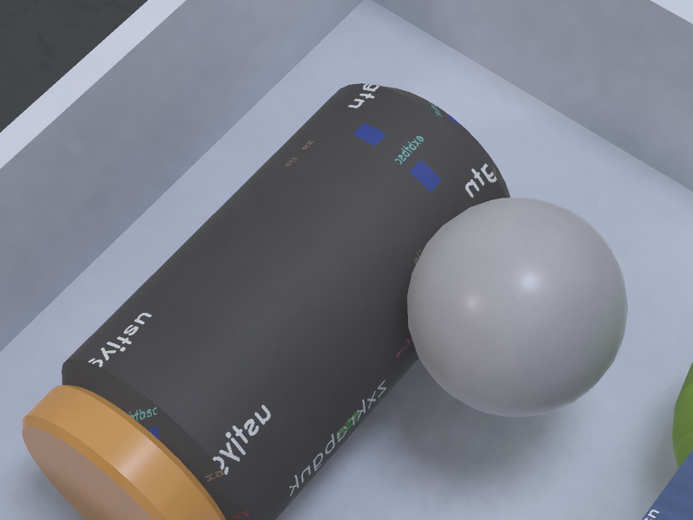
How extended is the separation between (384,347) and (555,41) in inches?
5.10

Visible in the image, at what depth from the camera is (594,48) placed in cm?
50.9

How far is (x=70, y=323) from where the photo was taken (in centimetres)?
50.9

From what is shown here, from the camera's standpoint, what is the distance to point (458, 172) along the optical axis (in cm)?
45.7

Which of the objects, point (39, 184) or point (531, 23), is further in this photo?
point (531, 23)

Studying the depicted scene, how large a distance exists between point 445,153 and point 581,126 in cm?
10.0

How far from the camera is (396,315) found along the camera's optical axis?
1.463ft

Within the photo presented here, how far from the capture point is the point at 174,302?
17.05 inches

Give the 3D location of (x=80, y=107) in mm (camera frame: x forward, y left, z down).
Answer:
(467, 74, -42)

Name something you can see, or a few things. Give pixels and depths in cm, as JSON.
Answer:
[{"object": "ball", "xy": [517, 307], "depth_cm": 40.7}]

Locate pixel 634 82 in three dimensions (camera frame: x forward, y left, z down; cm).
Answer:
(50.8, -8.7, -5.4)

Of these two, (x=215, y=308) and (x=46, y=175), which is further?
(x=46, y=175)

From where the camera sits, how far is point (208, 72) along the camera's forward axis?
51.4 cm

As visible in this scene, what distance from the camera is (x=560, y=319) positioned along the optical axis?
40.8 cm

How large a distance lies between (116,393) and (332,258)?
0.217 feet

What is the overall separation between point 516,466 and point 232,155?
0.14 m

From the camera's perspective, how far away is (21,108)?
557 mm

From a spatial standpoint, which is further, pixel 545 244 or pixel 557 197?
pixel 557 197
